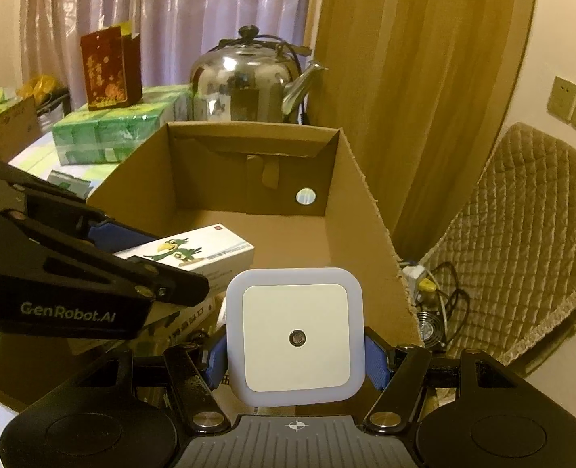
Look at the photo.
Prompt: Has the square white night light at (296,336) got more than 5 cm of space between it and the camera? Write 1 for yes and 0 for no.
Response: 1

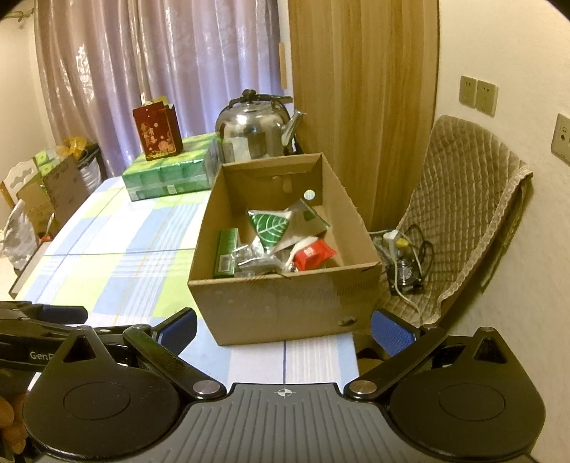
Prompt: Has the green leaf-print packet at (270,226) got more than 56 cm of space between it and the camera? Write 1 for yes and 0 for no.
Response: 0

